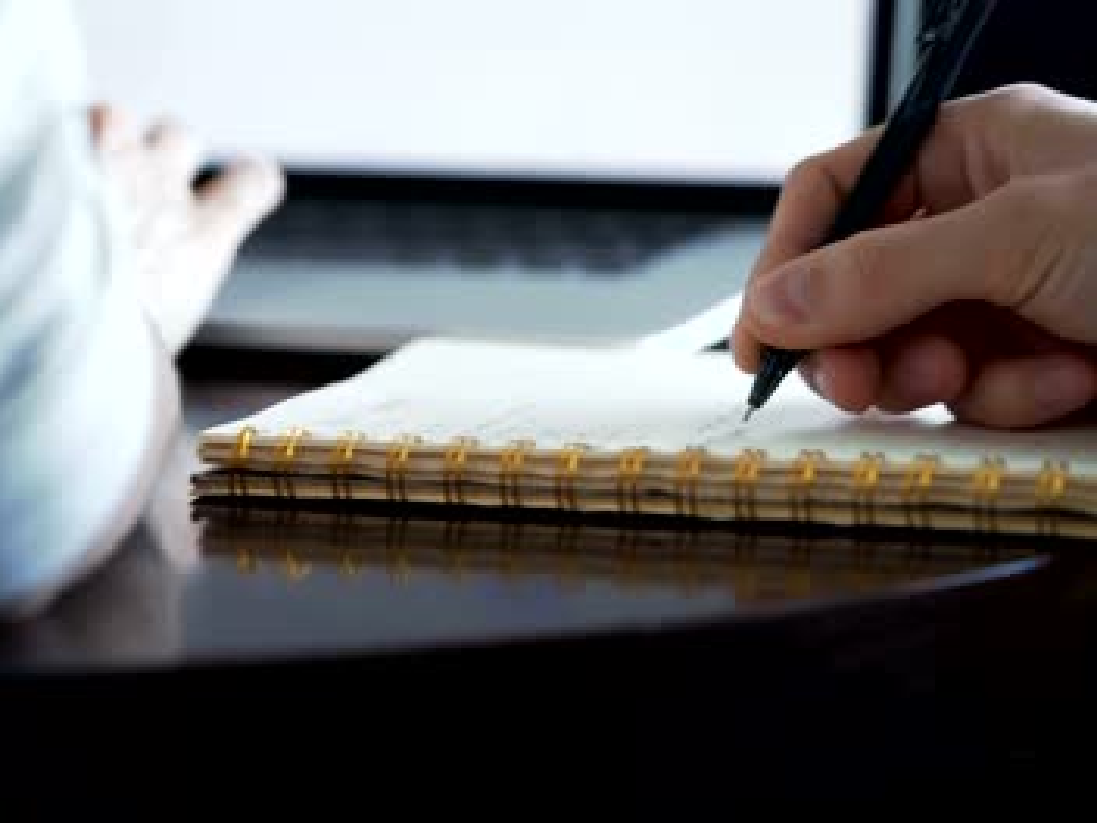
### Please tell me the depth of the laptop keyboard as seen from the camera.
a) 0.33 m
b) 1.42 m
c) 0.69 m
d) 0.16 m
b) 1.42 m

